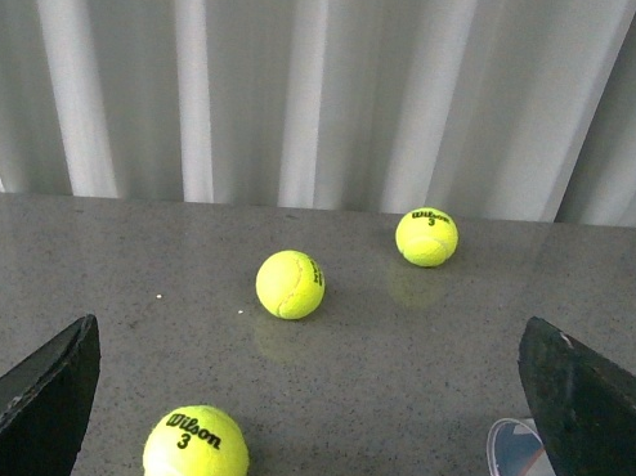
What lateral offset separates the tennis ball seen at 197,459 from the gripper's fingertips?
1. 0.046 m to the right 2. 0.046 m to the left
2.
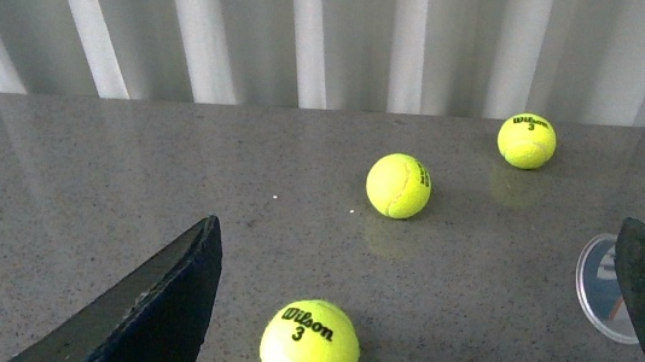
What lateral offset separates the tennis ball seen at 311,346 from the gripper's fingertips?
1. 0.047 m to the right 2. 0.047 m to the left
2.
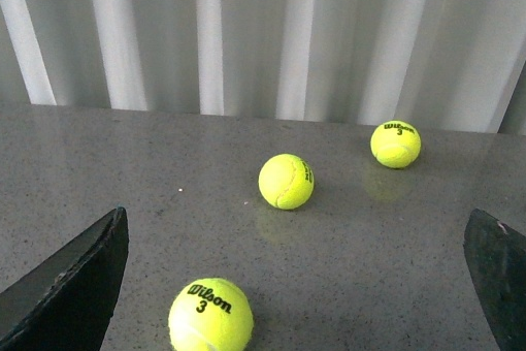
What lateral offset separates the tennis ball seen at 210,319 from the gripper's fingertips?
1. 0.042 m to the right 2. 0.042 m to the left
2.
